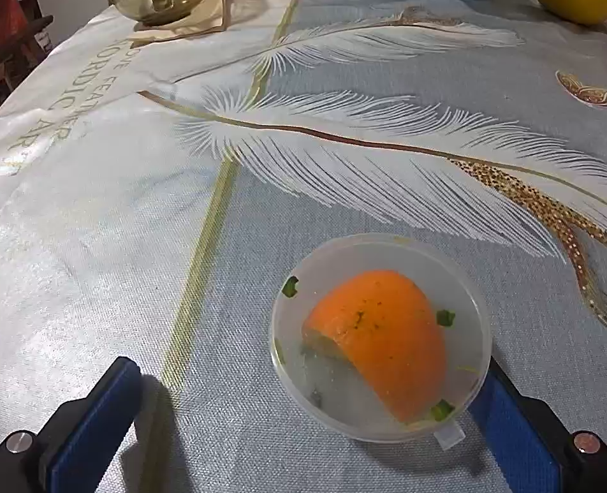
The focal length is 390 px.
Which is nearer in depth, the surface at (416,2) or the surface at (154,316)?
(1) the surface at (154,316)
(2) the surface at (416,2)
(1)
Tell me how far it is between the surface at (484,41) and the surface at (154,316).
(1) 31.9 cm
(2) 67.8 cm
(3) 15.0 cm
(4) 7.0 cm
(1)
Give the depth of the surface at (484,41) relative to the camera.
(1) 16.7 cm
(2) 27.4 cm
(2)
The surface at (356,83) is how far from the camera?
(1) 61.5 cm
(2) 21.8 cm
(3) 103.2 cm
(4) 36.6 cm
(2)
Could you estimate how far the surface at (437,403) is from the camera?
(1) 5.2 cm
(2) 3.3 cm
(3) 8.2 cm
(4) 13.0 cm
(3)
Looking at this photo, what's the depth of the surface at (261,206)?
(1) 22.9 cm
(2) 15.8 cm
(3) 10.9 cm
(4) 7.5 cm
(2)
Find the real distance, not the image one, between the surface at (579,243) and the surface at (356,83).
(1) 7.5 cm
(2) 15.2 cm
(2)
